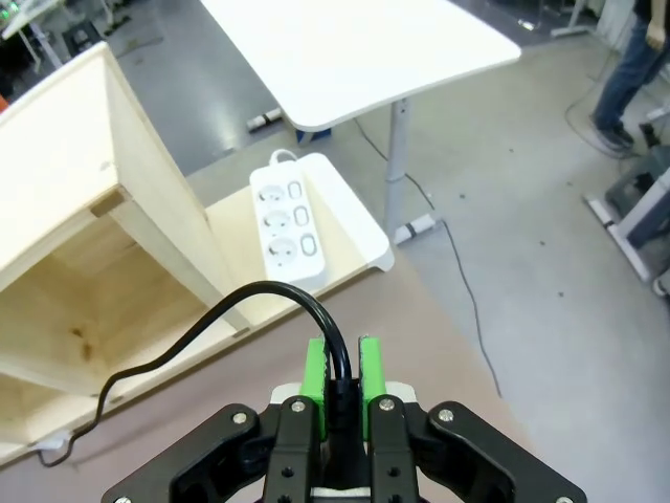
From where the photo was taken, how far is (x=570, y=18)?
2357mm

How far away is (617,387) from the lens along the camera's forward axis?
1.166 meters

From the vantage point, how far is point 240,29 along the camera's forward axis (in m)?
0.852

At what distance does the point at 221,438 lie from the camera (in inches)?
3.49

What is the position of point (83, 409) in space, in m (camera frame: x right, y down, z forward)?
(-0.327, 0.193, 0.388)

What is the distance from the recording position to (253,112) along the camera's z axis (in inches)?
77.14

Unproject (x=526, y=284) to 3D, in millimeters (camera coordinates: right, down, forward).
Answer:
(770, 98, 1404)

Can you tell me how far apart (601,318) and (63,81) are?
1.761 metres

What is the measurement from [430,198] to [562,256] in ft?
2.113

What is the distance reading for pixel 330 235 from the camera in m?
0.489

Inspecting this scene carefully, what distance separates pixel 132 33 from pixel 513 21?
3324mm

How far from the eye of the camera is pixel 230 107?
2001mm

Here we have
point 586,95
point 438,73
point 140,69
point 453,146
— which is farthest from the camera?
point 140,69

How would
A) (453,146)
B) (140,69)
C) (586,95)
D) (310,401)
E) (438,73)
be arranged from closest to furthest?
(310,401) < (438,73) < (453,146) < (586,95) < (140,69)

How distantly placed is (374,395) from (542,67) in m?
2.749

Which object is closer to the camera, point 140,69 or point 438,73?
point 438,73

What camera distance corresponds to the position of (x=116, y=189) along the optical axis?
0.599 feet

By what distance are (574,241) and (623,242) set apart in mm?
283

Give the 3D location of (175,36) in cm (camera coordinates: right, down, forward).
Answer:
(-131.1, -183.1, 253.1)

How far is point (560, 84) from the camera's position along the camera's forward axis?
197.7 centimetres

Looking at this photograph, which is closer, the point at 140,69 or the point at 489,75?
the point at 489,75

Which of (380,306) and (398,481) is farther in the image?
(380,306)

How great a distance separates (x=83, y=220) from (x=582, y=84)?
280.6 centimetres
